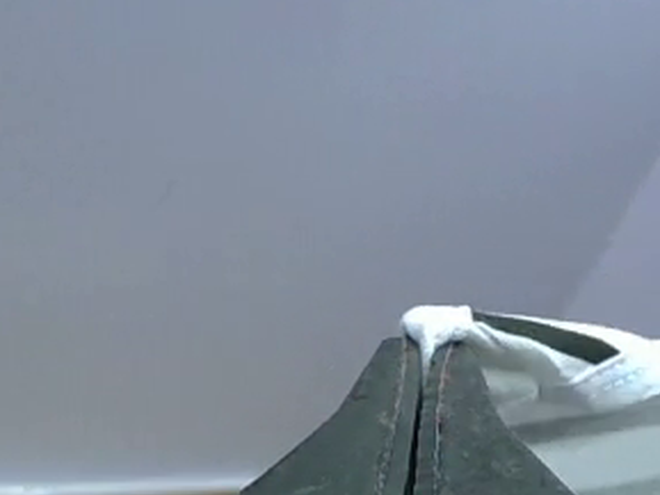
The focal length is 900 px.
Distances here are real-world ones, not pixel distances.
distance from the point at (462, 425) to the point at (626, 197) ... 97.6 centimeters
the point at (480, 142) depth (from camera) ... 87.1 centimeters
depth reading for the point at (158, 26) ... 67.6 centimeters
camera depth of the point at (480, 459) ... 9.1 centimeters
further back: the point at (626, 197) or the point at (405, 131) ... The point at (626, 197)
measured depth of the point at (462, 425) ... 10.1 centimeters
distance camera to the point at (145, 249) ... 78.4 centimeters
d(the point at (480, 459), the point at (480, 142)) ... 80.1 centimeters
